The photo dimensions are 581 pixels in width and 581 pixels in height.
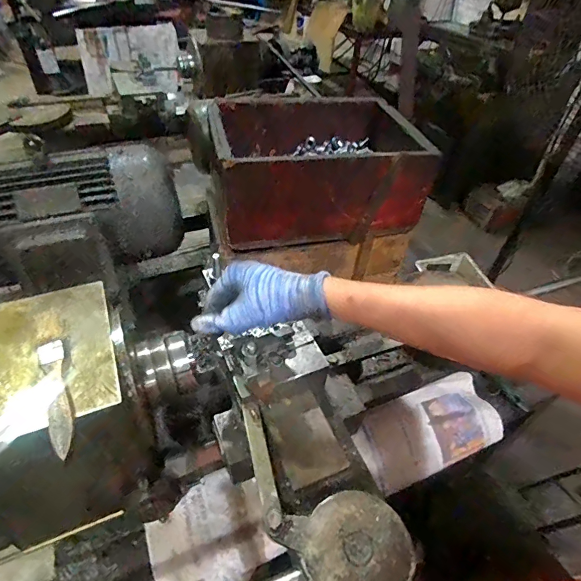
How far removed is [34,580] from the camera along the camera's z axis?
1.548 ft

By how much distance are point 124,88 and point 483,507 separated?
4.262ft

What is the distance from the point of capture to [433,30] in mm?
2365

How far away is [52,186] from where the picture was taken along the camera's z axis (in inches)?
22.80

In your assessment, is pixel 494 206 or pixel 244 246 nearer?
pixel 244 246

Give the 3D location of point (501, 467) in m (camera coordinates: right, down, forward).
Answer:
(0.696, 0.585, 1.325)

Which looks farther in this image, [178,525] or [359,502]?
[178,525]

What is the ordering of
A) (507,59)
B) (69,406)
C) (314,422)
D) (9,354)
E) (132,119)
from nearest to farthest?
(69,406), (9,354), (314,422), (132,119), (507,59)

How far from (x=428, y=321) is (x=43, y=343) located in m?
0.343

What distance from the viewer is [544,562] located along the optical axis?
1.769 feet

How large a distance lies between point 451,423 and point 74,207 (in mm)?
664

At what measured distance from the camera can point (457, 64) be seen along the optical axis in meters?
2.107

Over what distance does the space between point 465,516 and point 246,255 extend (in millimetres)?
508

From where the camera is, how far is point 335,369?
1.802ft

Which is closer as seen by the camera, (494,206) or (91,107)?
(91,107)

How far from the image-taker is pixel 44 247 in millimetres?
544

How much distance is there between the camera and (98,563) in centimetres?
50.8

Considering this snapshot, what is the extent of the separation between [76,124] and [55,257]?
77.9 centimetres

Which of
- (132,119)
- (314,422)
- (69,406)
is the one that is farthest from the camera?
(132,119)

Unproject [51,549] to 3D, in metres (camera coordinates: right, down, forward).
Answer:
(-0.298, 0.323, 0.502)

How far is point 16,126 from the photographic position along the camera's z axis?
1.049 metres

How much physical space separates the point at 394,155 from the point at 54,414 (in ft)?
1.802

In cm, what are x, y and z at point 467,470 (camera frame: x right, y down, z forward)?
(26.7, 27.1, 60.5)
